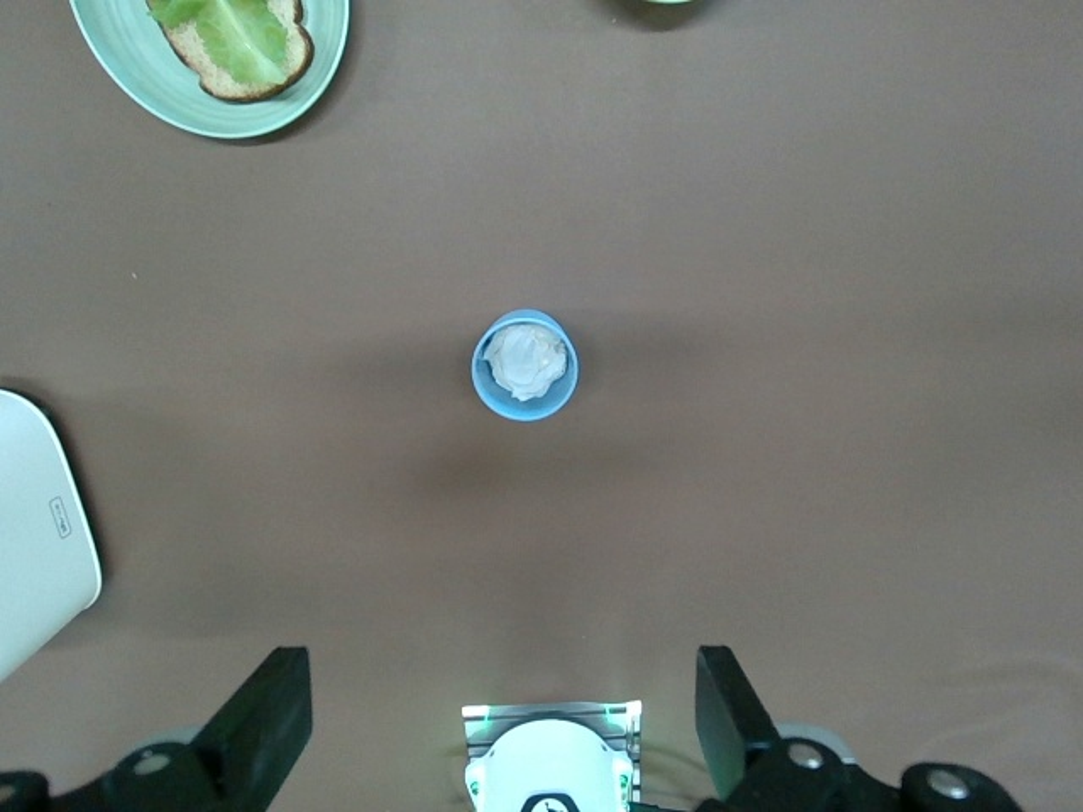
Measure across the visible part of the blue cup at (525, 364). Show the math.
True size ≈ 8.8 cm
Edge pixels: (525, 310), (525, 420)
Apparent size = 420 − 310 = 110 px
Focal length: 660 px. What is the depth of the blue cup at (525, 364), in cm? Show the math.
Distance = focal length × true size / apparent size = 660 × 8.8 / 110 = 52.8 cm
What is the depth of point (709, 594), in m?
0.68
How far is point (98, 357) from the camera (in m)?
0.58
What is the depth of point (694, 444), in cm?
62.2
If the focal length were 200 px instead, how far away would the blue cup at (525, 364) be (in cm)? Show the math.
Distance = focal length × true size / apparent size = 200 × 8.8 / 110 = 16.0 cm
